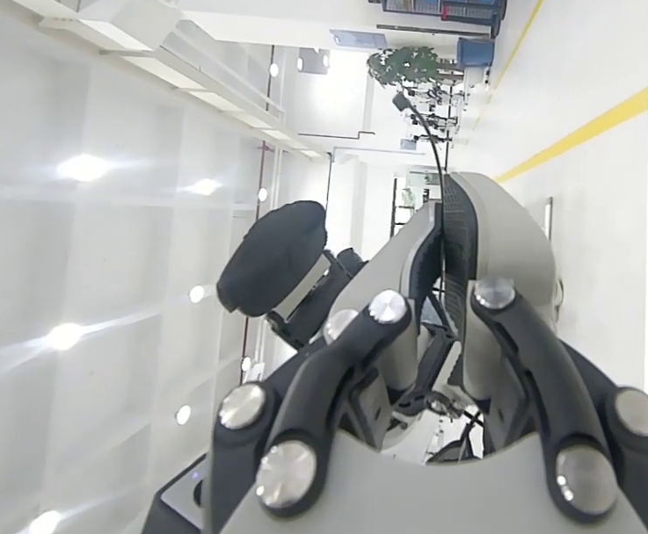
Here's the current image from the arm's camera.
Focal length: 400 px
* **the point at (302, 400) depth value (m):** 0.08
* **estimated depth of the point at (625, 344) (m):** 1.49
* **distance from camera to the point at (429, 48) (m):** 4.69
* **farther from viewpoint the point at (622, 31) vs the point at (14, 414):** point at (14, 414)
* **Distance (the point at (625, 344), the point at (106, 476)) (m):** 5.82
